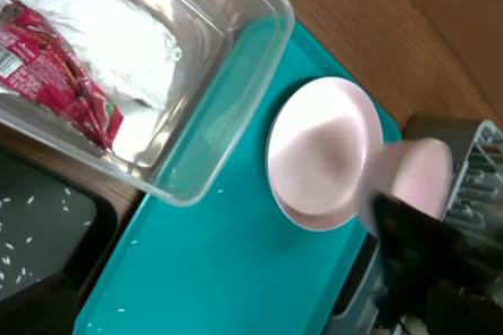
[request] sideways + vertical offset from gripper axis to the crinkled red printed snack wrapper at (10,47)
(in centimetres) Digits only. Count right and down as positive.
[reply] -16.0, -3.5
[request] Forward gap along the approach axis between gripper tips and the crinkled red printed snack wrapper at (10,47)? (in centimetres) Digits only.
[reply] 17.9
